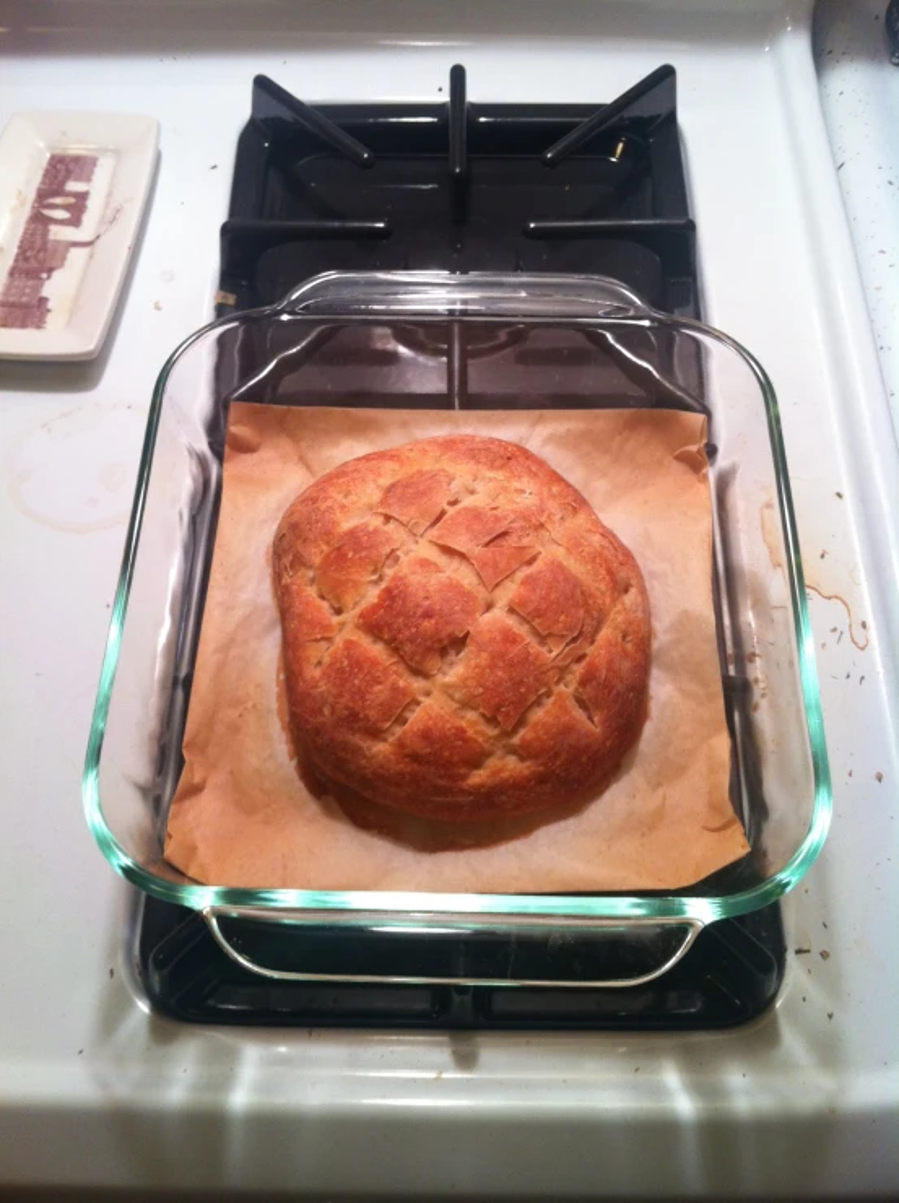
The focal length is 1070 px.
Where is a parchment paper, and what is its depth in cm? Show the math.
Position in the image: (390, 852)
Opposite edges: (186, 730), (712, 633)
Size in the image = √((712 − 186)² + (730 − 633)²) = 535 px
True size ≈ 17.4 cm
Distance = focal length × true size / size in the image = 1070 × 17.4 / 535 = 34.8 cm
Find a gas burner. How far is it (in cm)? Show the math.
Position in the image: (501, 230)
Opposite edges: (449, 1023), (456, 67)
Size in the image = √((456 − 449)² + (1023 − 67)²) = 956 px
True size ≈ 39.2 cm
Distance = focal length × true size / size in the image = 1070 × 39.2 / 956 = 43.9 cm
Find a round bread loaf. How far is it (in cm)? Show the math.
Position in the image: (459, 631)
Opposite edges: (329, 472), (589, 790)
Size in the image = √((589 − 329)² + (790 − 472)²) = 411 px
True size ≈ 12.8 cm
Distance = focal length × true size / size in the image = 1070 × 12.8 / 411 = 33.3 cm
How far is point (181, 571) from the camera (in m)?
0.373
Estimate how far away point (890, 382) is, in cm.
42.3
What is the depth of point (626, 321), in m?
0.398
